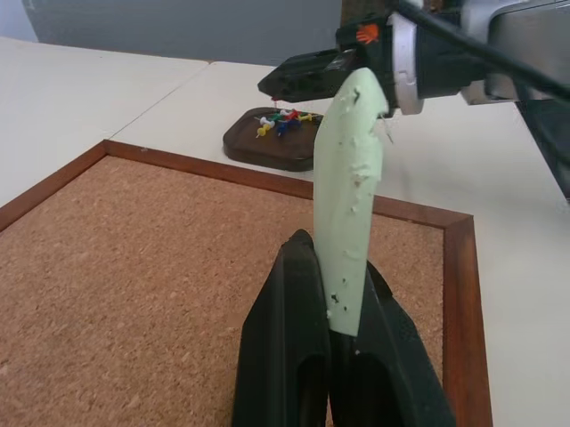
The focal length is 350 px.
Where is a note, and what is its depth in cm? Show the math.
Location: (352, 204)
Edges: (332, 330), (356, 70)
Apparent span = sqrt((356 - 332)^2 + (330 - 70)^2) = 261 px
True span ≈ 5.1 cm
Distance from the camera = focal length * true span / apparent span = 350 * 5.1 / 261 = 6.8 cm
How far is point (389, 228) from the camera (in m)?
0.221
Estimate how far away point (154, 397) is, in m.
0.141
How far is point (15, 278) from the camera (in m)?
0.187
